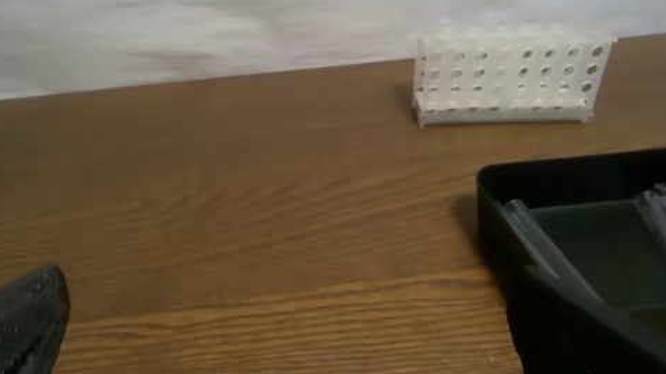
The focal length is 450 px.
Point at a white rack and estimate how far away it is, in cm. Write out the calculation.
Pixel: (510, 71)
Endpoints: (415, 74), (602, 74)
Apparent size = 602 - 415 = 187 px
True size ≈ 18.7 cm
Distance from the camera = focal length * true size / apparent size = 450 * 18.7 / 187 = 45.0 cm
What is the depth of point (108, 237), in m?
0.369
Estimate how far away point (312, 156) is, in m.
0.451
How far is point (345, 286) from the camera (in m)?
0.310
